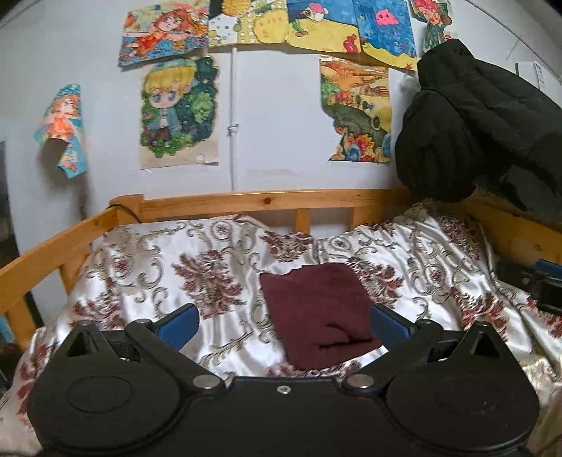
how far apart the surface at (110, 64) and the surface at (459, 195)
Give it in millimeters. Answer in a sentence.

The straight-line distance between the surface at (110, 64) and the surface at (459, 195) is 1098 millimeters.

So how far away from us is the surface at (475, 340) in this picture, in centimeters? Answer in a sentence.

The distance between the lens and the surface at (475, 340) is 6.9 centimeters.

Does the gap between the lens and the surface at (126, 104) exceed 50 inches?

nope

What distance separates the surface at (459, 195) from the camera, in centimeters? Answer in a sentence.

In this image, the depth of the surface at (459, 195) is roughly 59.0 centimeters.

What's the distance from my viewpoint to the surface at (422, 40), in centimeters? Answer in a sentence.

From where the picture was taken, the surface at (422, 40) is about 68.3 centimeters away.

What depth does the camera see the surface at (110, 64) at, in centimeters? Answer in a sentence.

From the lens, the surface at (110, 64) is about 54.3 centimeters away.

